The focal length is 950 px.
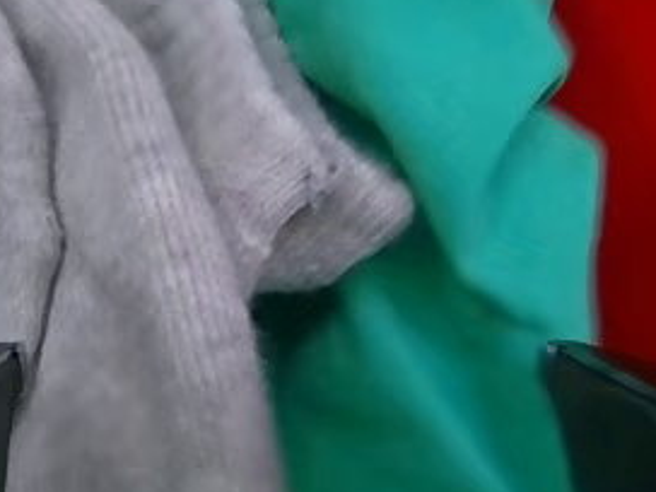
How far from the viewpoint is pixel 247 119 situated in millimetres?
110

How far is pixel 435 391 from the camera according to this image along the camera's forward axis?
4.51 inches

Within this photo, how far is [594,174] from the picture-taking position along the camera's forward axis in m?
0.126

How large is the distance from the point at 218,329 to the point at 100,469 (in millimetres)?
20

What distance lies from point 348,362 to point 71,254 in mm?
37

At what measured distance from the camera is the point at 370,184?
0.114 meters

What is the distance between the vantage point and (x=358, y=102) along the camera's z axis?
0.379ft

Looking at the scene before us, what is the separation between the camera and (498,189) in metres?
0.119

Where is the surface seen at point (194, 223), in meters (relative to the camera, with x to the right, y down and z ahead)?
(-0.015, -0.003, 0.103)

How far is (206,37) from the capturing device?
0.370ft

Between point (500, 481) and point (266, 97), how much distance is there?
0.052 metres

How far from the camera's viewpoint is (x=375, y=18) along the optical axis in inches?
4.47

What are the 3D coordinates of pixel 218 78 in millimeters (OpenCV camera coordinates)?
(-13, -20, 112)

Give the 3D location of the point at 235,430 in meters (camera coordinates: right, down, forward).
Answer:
(-0.010, 0.019, 0.096)

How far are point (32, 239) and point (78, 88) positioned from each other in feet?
0.062

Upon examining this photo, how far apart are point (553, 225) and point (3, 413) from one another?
0.226ft

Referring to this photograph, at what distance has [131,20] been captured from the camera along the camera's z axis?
0.378 ft

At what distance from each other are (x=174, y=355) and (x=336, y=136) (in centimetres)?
3.5
